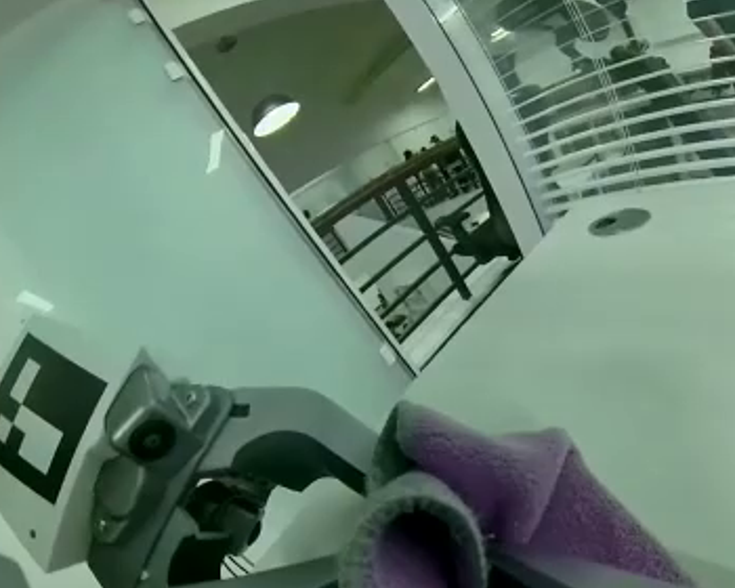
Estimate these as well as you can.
1. From where this photo was taken, how far away is the surface at (x=261, y=412)?
13.6 centimetres
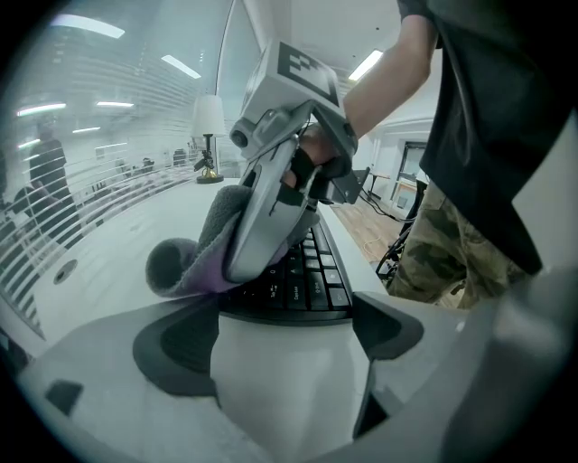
2. From where this photo was taken, how far away is the surface at (x=200, y=334)?
4.2 centimetres
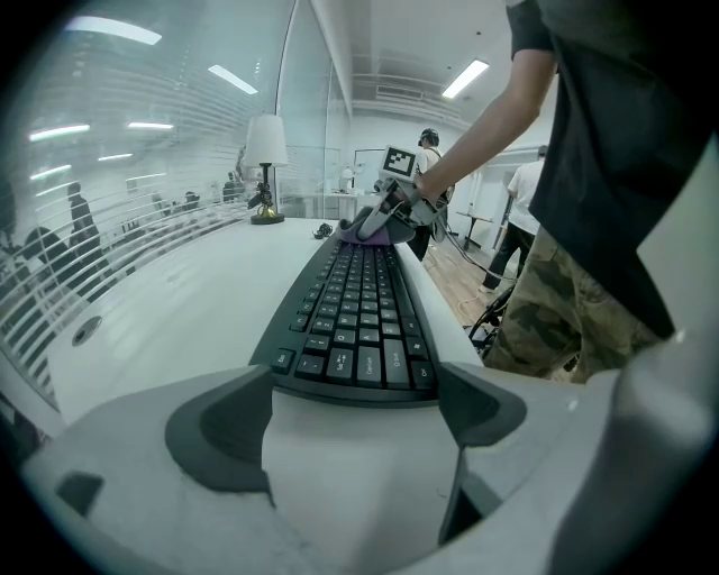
3. From where this photo was taken, how far away is the surface at (x=263, y=210)?
56.0 centimetres
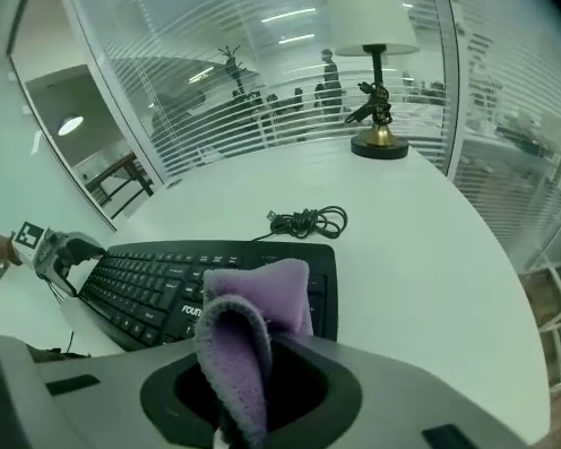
4. From where this photo was taken, how far away is the surface at (x=350, y=331)?
11.5 centimetres
